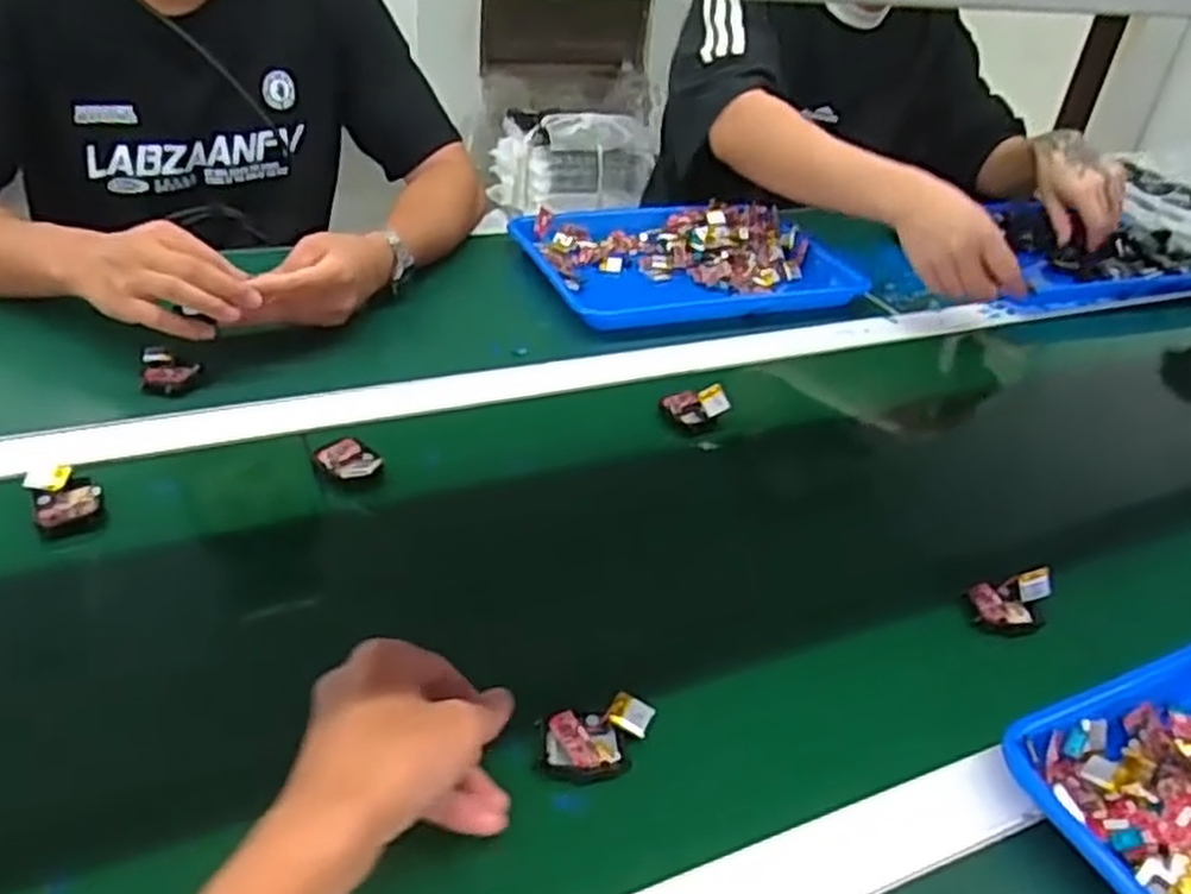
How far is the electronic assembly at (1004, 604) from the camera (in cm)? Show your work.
Edge pixels: (969, 606), (1052, 585)
Physical size ≈ 5.4 cm
Apparent size = √((1052 - 969)² + (606 - 585)²) = 86 px
Focal length ≈ 890 px
Distance = focal length · physical size / apparent size = 890 · 5.4 / 86 = 55.9 cm
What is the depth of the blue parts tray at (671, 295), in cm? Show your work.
Edge pixels: (508, 230), (868, 289)
Physical size ≈ 38.9 cm
Apparent size = √((868 - 508)² + (289 - 230)²) = 365 px
Distance = focal length · physical size / apparent size = 890 · 38.9 / 365 = 94.9 cm
